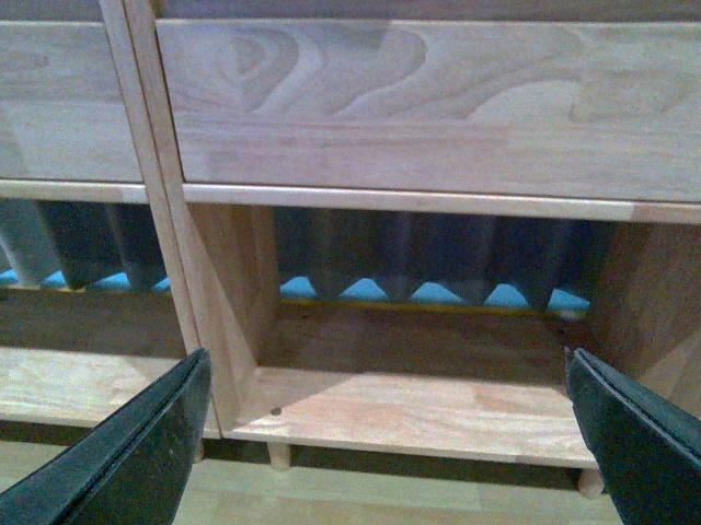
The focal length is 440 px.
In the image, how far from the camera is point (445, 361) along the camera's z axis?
2.380 ft

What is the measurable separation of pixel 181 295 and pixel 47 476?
432 mm

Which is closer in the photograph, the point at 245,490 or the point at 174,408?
the point at 174,408

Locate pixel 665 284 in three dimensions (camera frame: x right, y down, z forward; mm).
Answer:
(394, 22, 542)

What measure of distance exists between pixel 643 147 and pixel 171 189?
15.98 inches

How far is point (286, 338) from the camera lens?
76.4 cm

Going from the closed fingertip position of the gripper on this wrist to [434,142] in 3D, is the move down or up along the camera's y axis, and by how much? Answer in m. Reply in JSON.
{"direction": "up", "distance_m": 0.125}

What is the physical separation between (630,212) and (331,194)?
26.1cm

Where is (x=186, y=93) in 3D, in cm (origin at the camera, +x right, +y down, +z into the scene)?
(-13.5, -14.4, 35.6)

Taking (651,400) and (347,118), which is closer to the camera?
(651,400)

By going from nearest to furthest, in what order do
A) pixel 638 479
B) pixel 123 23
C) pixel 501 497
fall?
pixel 638 479 → pixel 123 23 → pixel 501 497

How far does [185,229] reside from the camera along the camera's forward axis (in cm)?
42.8

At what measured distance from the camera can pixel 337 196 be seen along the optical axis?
39.2cm

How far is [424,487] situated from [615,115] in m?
0.608

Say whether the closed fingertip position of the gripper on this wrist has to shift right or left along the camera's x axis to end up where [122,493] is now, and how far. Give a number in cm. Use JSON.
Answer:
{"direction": "left", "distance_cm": 4.4}

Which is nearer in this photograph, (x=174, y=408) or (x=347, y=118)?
(x=174, y=408)

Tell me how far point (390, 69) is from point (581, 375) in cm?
29.3

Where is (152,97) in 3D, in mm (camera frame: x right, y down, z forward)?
(-165, -142, 361)

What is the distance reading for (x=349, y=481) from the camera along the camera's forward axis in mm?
709

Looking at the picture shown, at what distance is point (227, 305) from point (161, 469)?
1.548 ft

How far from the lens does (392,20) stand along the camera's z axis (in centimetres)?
31.9

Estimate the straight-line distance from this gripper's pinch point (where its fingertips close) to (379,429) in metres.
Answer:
0.546

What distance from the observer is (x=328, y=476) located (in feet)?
2.346

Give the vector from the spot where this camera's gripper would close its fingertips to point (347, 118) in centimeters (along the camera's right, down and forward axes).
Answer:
(-1.0, -14.3, 25.2)

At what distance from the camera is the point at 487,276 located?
0.782m

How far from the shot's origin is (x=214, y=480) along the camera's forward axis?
2.307 ft

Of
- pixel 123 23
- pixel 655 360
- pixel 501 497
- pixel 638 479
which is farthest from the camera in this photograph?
pixel 501 497
